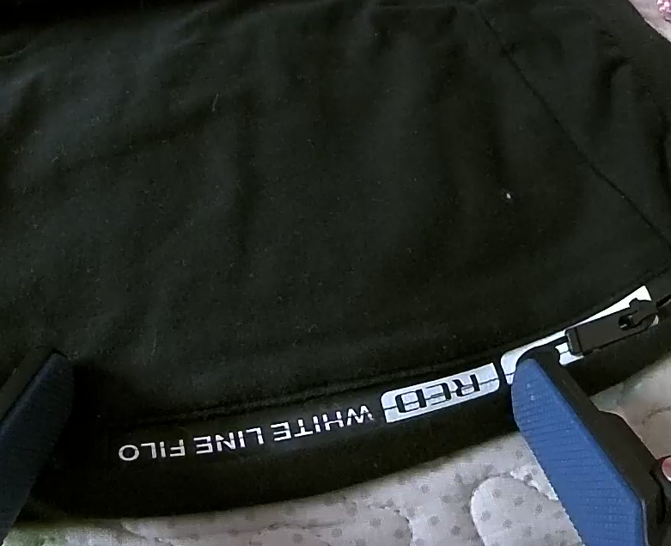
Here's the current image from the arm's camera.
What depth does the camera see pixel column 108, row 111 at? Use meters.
Approx. 0.142 meters.
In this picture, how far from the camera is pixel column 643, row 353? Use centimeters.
Approx. 11.7 centimeters.
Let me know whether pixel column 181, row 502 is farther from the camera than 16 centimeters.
No.
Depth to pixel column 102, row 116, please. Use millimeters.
Approx. 141 millimeters.
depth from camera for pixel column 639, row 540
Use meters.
Approx. 0.062 meters.
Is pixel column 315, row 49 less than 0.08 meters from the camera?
No.
